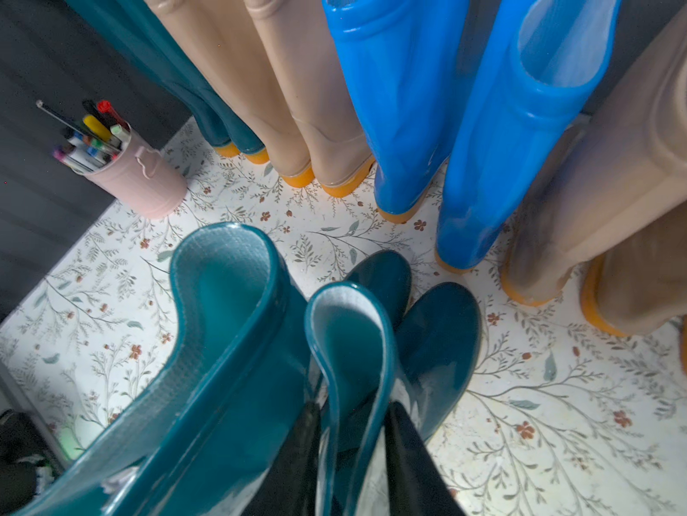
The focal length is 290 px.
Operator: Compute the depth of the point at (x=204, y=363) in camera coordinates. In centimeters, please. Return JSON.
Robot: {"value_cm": 11.3}
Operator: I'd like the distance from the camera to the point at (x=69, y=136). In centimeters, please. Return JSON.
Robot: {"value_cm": 38.5}
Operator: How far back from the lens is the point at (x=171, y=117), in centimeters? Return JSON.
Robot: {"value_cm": 60.9}
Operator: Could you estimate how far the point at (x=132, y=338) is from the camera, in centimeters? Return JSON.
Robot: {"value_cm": 42.4}
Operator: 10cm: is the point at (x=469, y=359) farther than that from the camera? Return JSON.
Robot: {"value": true}
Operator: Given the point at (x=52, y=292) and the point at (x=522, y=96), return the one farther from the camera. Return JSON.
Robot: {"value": "point at (x=52, y=292)"}
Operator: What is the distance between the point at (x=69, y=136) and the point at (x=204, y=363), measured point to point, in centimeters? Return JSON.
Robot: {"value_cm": 44.4}
